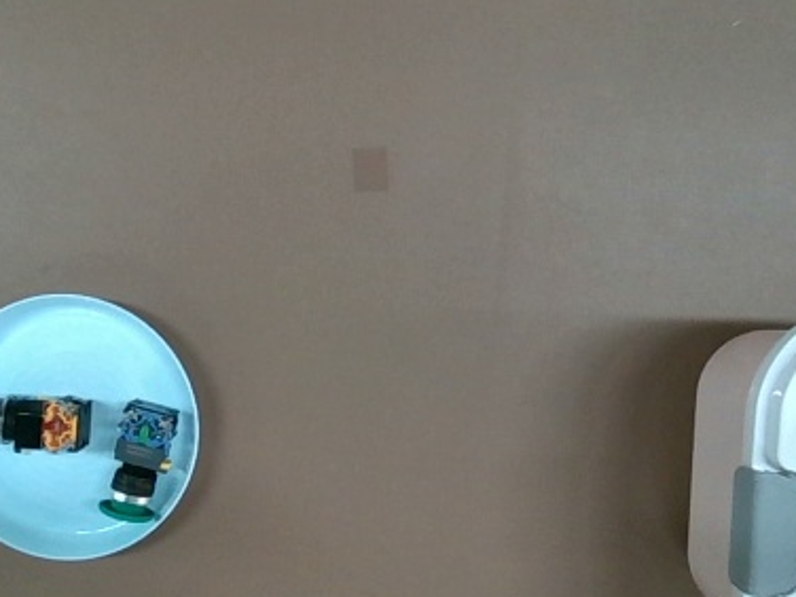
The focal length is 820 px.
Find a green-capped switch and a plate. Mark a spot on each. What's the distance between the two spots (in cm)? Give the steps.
Green-capped switch: pixel (142, 454), depth ~ 54.8 cm
Plate: pixel (1, 492), depth ~ 58.2 cm
Offset across the image ~ 11.4 cm
Depth offset = 58.2 - 54.8 = 3.4 cm
Distance = sqrt(offset across the image**2 + depth offset**2) = sqrt(11.4**2 + 3.4**2) = 11.9 cm
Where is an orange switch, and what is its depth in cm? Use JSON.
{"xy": [39, 428], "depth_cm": 54.9}
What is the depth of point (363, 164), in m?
0.56
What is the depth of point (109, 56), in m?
0.56
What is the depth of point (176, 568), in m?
0.58
